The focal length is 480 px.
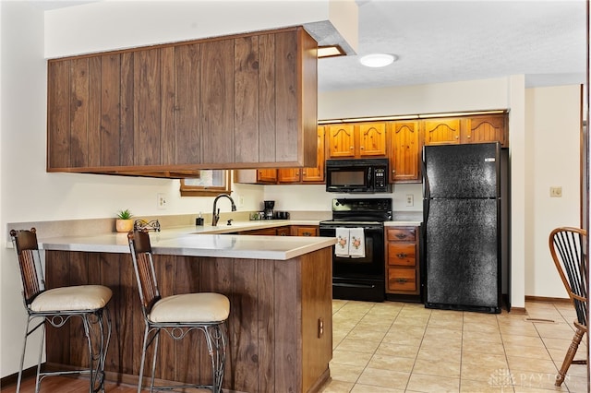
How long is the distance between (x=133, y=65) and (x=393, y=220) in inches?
138

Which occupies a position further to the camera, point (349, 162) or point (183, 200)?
point (349, 162)

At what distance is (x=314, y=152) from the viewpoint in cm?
290

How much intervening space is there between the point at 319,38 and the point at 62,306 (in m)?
2.08

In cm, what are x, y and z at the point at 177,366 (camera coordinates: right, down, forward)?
(-70, 101, 282)

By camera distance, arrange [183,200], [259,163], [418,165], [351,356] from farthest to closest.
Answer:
1. [418,165]
2. [183,200]
3. [351,356]
4. [259,163]

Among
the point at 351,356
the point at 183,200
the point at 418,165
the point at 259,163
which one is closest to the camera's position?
the point at 259,163

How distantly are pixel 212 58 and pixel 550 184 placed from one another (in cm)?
407

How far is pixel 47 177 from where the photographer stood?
10.5 feet

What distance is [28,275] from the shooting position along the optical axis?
2609mm

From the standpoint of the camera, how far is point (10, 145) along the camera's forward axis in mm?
2980

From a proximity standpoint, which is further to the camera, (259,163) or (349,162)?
(349,162)

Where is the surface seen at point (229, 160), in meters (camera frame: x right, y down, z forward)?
(-0.39, -0.22, 2.85)

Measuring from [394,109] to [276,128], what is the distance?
2926 mm

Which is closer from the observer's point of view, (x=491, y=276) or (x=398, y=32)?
(x=398, y=32)

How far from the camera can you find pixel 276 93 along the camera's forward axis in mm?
2721

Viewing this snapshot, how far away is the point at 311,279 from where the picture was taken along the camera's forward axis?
9.02ft

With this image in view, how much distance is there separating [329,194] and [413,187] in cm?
104

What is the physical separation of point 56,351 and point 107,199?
3.66 feet

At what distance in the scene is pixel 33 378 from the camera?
303cm

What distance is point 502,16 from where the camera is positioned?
3289mm

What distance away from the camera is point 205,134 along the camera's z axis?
9.48 feet

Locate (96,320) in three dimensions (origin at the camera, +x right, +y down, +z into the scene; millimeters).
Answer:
(-1275, 796, 3055)
